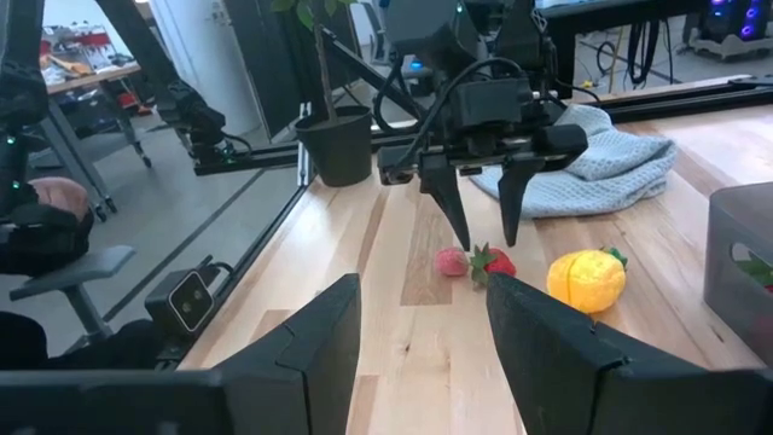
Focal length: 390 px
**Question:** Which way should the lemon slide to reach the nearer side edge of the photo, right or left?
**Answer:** Right

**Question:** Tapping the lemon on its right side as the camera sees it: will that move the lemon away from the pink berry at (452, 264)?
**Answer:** No

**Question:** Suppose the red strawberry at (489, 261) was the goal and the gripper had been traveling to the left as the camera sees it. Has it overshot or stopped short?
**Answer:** Overshot

